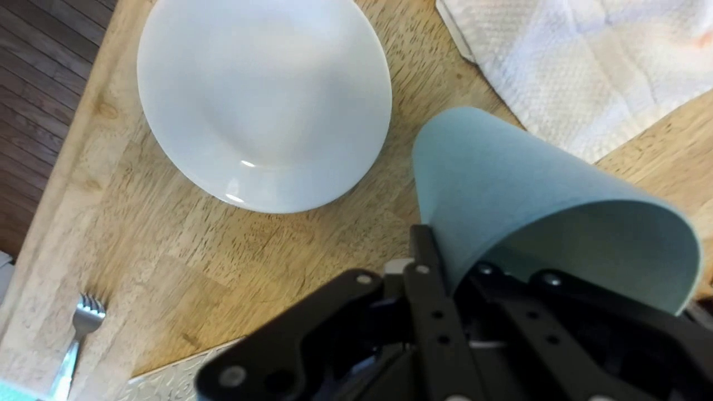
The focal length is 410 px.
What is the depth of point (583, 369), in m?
0.077
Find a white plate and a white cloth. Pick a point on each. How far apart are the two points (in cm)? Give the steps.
White plate: pixel (268, 106), depth ~ 29.8 cm
White cloth: pixel (590, 72), depth ~ 27.4 cm
Difference in the image plane ~ 22.2 cm
Depth difference = 29.8 - 27.4 = 2.4 cm
Straight-line distance = sqrt(difference in the image plane**2 + depth difference**2) = sqrt(22.2**2 + 2.4**2) = 22.3 cm
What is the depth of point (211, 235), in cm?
35.4
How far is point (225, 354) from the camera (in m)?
0.091
